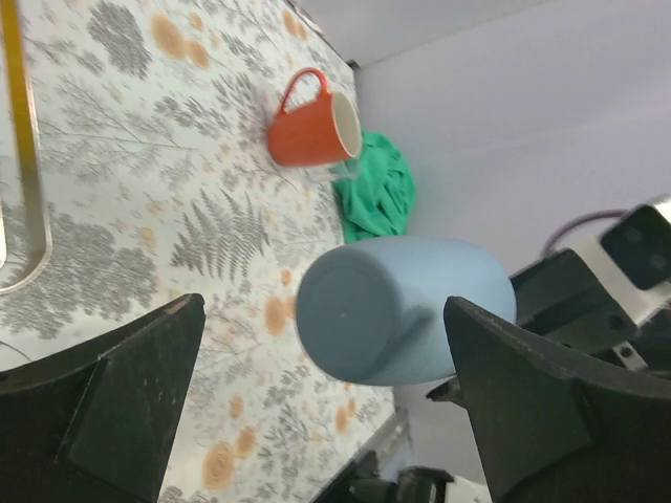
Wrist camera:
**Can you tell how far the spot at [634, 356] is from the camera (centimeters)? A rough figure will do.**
23 centimeters

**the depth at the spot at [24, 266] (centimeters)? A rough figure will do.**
26 centimeters

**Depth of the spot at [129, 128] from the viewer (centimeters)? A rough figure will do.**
34 centimeters

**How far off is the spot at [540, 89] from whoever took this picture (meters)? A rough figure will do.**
0.75 meters

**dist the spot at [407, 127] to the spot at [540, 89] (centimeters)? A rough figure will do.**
25 centimeters

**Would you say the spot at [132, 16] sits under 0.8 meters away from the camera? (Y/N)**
Y

